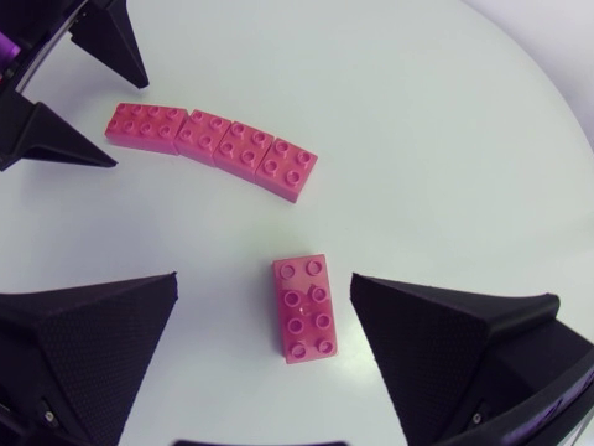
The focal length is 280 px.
(1) Depth estimate for the single large brick @ (309, 307), please. Answer in inches. Use a full sentence.
Solution: In camera coordinates, the single large brick @ (309, 307) has a depth of 6.2 inches.
(2) Let me know the depth of the spot at (347, 363). Answer in inches. Use a full sentence.
Solution: Measured from the camera, the spot at (347, 363) is 6.7 inches away.
(3) The spot at (61, 108) or the spot at (124, 337), which one's closer? Use a full sentence.
Solution: Weighing the spot at (124, 337) against the spot at (61, 108) for camera distance, the nearer is the spot at (124, 337).
(4) distance camera the spot at (250, 429)
Answer in inches. Use a full sentence.
Solution: The camera depth at the spot at (250, 429) is 6.0 inches.
(5) How much more distant from the viewpoint is the spot at (366, 61) than the spot at (61, 382)? Answer in inches. Use a full sentence.
Solution: The spot at (366, 61) is farther from the camera than the spot at (61, 382) by 8.0 inches.
(6) Judging from the image, how far is the single large brick @ (309, 307) from the spot at (61, 108)? Answer in inches. Use a full sentence.
Solution: The spot at (61, 108) lies at a distance from the single large brick @ (309, 307) of about 11.5 inches.
